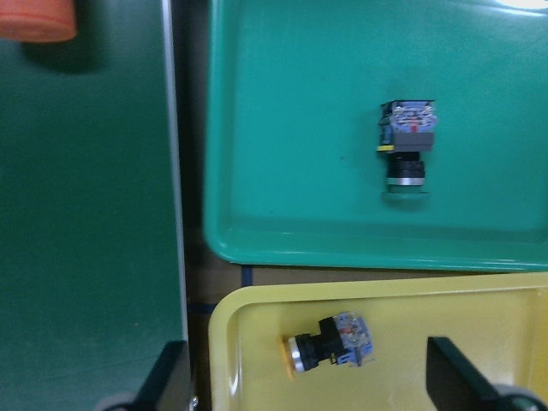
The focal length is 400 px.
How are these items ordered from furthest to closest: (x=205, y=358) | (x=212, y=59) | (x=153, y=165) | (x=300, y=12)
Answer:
(x=205, y=358)
(x=300, y=12)
(x=212, y=59)
(x=153, y=165)

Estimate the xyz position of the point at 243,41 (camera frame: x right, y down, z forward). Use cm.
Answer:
(-2.7, -12.4, 30.3)

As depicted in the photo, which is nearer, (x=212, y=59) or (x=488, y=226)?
(x=212, y=59)

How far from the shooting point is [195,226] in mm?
325

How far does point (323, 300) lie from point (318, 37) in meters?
0.220

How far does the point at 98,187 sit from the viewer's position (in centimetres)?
24.5

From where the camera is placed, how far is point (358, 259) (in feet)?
1.058

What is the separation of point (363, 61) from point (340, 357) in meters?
0.239

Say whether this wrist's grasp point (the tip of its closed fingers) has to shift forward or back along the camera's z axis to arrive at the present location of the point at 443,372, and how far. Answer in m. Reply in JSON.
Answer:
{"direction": "back", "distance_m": 0.030}

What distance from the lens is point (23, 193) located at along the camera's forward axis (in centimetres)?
24.1

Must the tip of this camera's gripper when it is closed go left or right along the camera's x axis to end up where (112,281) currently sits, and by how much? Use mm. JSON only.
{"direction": "left", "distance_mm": 119}

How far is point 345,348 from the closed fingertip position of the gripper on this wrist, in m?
0.175

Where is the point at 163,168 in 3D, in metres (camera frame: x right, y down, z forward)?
(-0.072, -0.022, 0.248)

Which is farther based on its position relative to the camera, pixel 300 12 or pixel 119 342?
pixel 300 12

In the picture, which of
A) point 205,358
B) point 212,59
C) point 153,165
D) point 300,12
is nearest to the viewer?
point 153,165

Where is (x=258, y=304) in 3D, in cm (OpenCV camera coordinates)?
(-1.8, 8.7, 34.1)

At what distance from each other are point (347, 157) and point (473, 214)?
12.7 centimetres

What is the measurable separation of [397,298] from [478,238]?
0.294 feet

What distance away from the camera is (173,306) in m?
0.264

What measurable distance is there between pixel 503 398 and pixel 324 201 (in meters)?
0.233

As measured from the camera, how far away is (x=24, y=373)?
26.0 cm

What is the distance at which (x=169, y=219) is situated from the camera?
253mm

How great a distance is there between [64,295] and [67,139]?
0.100 meters

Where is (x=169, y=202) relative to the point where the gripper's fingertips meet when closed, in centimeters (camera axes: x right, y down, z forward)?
(-8.1, -6.0, 9.2)

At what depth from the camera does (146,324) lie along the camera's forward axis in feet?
0.867

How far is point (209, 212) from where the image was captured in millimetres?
300
